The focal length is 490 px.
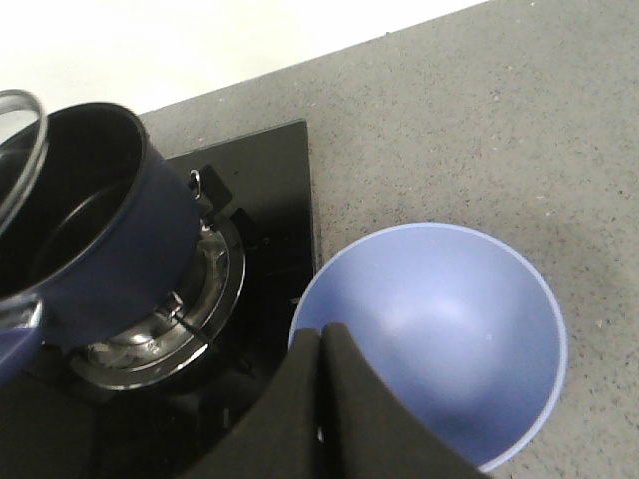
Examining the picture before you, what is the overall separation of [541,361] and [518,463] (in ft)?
0.239

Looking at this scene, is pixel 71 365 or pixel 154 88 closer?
pixel 71 365

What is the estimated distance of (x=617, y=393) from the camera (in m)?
0.290

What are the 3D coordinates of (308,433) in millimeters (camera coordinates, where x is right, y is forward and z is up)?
(-2, 73, -29)

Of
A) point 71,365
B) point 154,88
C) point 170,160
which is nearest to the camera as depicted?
point 71,365

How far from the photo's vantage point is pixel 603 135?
1.276 ft

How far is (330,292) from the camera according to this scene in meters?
0.322

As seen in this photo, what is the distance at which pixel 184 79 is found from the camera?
22.92 inches

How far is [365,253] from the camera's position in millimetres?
323

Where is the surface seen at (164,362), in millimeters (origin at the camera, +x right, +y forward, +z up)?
(-121, 388, -96)

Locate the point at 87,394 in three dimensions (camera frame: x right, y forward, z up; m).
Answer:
(-0.187, 0.403, -0.125)

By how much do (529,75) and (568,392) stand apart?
289mm

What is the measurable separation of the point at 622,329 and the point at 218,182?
32.6 centimetres

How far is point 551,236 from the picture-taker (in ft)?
1.168

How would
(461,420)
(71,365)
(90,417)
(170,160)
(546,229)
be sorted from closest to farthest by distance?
(461,420) → (546,229) → (90,417) → (71,365) → (170,160)

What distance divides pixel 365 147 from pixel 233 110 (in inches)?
7.23

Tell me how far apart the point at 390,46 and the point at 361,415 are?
0.523m

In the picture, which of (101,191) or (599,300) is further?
(101,191)

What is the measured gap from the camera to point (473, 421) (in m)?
0.294

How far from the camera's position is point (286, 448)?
0.068m

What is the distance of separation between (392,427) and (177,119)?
1.875 ft

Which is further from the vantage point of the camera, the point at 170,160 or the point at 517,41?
the point at 170,160

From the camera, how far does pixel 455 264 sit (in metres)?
0.319
